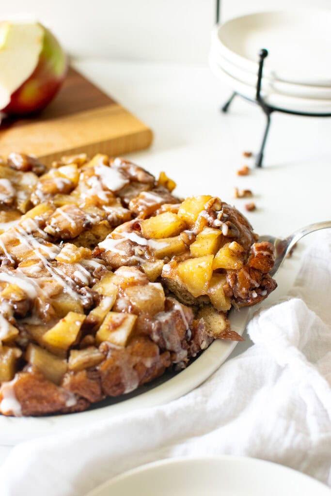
Could you tell me the width of the diced apple piece at pixel (162, 226) in inches? Number only.
0.5
Determine the length of the diced apple piece at pixel (162, 226). I need it in inches. Number only.
0.9
